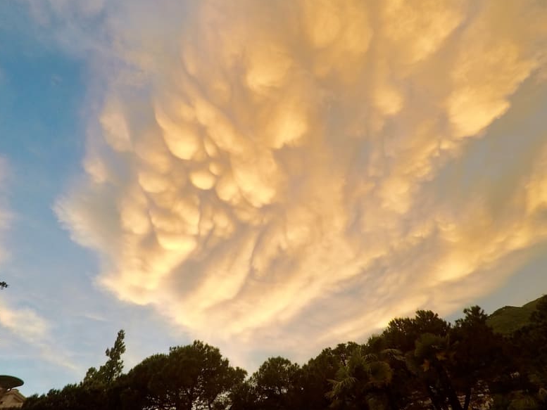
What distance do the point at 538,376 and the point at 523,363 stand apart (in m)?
6.49

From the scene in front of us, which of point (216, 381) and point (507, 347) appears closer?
point (507, 347)

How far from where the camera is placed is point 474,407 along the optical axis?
24851 mm

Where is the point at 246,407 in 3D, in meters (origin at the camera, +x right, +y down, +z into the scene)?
(-2.55, 18.02, 27.74)

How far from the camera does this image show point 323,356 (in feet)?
91.6

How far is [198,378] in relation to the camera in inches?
1157

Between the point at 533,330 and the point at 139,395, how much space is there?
103ft

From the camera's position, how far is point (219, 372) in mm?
30580

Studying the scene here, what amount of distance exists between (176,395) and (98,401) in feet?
26.3

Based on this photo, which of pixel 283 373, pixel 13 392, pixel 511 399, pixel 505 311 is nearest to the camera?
pixel 511 399

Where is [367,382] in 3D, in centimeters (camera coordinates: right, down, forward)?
(565, 1091, 1962)

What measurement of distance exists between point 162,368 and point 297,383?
41.4 feet

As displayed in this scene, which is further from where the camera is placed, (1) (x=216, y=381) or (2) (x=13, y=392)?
(2) (x=13, y=392)

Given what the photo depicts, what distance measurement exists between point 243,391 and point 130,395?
10.4 metres

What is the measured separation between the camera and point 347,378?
19.6m

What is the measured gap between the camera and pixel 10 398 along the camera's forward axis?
1521 inches

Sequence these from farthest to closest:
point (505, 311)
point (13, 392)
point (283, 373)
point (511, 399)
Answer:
point (505, 311) > point (13, 392) > point (283, 373) > point (511, 399)

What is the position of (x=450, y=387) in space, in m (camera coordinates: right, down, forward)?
(10.89, 11.41, 20.37)

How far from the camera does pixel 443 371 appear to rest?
2077cm

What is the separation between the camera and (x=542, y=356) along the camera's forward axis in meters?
18.4

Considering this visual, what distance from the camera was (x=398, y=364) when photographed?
82.0 feet

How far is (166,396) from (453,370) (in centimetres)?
2382

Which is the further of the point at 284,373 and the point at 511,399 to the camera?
the point at 284,373
